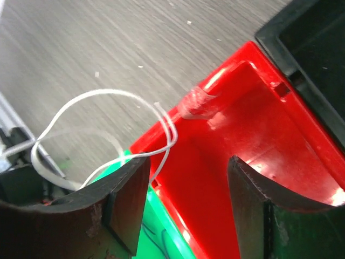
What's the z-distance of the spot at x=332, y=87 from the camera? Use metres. Approximately 0.171 metres
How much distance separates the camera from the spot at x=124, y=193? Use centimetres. Approximately 9.5 centimetres
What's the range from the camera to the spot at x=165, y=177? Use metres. Approximately 0.183 metres
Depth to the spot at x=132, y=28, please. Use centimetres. Approximately 26.7 centimetres
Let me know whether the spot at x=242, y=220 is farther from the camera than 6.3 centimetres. Yes
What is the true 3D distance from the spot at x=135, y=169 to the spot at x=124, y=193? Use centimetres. Approximately 2.1 centimetres
